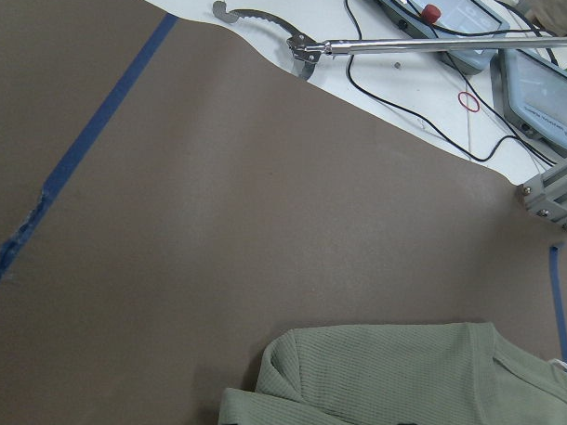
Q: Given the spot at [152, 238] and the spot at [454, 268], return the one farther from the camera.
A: the spot at [454, 268]
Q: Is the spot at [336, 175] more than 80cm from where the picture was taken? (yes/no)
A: no
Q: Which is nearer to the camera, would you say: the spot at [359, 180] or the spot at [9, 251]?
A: the spot at [9, 251]
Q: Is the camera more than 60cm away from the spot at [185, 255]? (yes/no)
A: no
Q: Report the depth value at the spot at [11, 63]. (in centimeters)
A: 28.1cm
